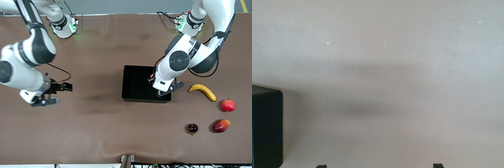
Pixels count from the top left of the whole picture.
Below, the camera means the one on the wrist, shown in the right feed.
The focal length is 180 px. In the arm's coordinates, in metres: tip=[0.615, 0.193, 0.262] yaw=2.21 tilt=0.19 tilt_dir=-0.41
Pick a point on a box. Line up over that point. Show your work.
Box: pixel (261, 138)
Where the gripper would land: (405, 103)
Gap right in the image ≈ -0.319 m
Gap up in the image ≈ -0.068 m
Image right, in the arm's axes = (cos(yaw), sin(yaw)) = (cos(2.21), sin(2.21)) = (-0.597, 0.803)
Image up, in the arm's axes = (-sin(yaw), cos(yaw)) = (-0.803, -0.597)
Move = gap right · image right + gap up · image up = -0.319 · (-0.597, 0.803) + (-0.068) · (-0.803, -0.597) = (0.245, -0.216) m
Target = tip + move = (0.615, 0.193) + (0.245, -0.216) = (0.860, -0.023) m
Distance to move = √(0.245² + (-0.216)²) = 0.327 m
Lined up before the move (within 0.02 m)? 0.327 ≥ 0.02, so no
